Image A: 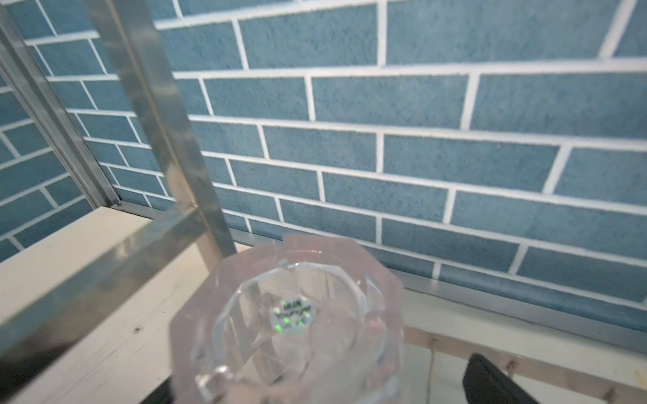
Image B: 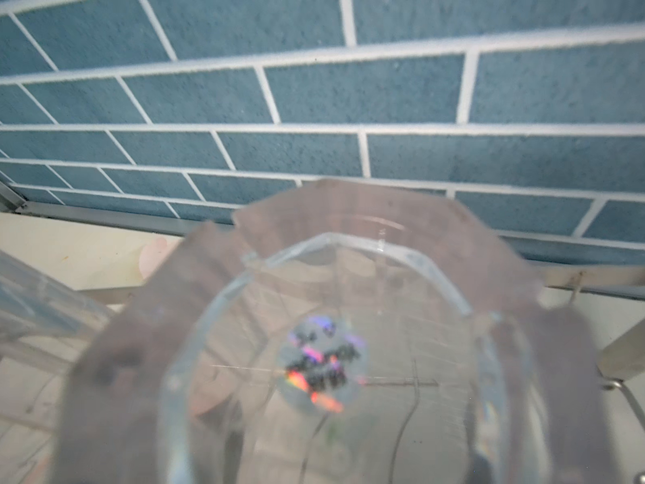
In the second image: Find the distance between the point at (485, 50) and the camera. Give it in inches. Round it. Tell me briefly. 5 inches.
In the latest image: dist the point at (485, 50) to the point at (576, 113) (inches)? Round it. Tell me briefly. Just about 2 inches.
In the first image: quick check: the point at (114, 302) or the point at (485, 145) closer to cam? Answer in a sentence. That would be the point at (114, 302).
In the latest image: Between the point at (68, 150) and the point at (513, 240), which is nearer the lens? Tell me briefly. Closer: the point at (513, 240)
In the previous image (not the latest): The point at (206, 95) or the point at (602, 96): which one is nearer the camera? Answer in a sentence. The point at (602, 96) is nearer the lens.
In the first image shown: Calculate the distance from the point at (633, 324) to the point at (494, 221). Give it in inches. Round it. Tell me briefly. Best guess: 6 inches.
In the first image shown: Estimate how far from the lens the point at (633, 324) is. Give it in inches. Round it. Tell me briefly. About 8 inches.
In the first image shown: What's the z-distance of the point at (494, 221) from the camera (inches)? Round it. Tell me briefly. About 9 inches.
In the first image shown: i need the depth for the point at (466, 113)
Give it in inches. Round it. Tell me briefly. Maybe 8 inches.
